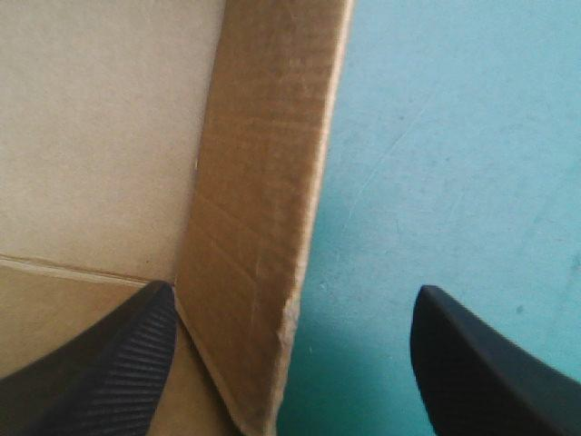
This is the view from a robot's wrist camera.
the spot at (x=457, y=392) depth (from camera) - 3.7 inches
lens-to-spot at (x=418, y=193) distance - 8.6 inches
distance the spot at (x=457, y=392) to the spot at (x=135, y=226) - 6.3 inches
